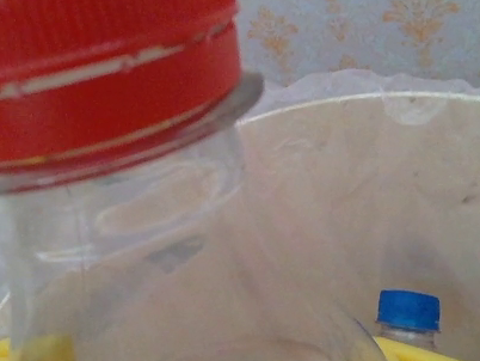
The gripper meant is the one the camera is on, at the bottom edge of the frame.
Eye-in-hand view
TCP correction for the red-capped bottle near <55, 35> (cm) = left: 2.7 / up: 6.0
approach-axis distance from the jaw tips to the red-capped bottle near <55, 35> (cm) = 1.3
